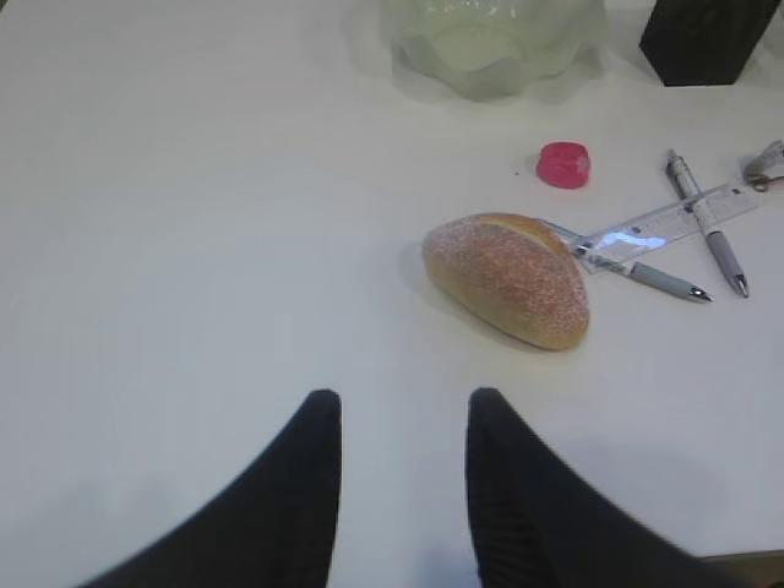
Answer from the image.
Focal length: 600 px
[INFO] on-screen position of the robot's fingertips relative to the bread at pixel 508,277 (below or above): Below
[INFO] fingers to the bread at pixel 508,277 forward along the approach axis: 23.0 centimetres
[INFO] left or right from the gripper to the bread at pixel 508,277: Right
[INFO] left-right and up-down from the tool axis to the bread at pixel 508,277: Right: 6.5 centimetres; down: 5.7 centimetres
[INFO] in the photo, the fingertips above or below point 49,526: Above
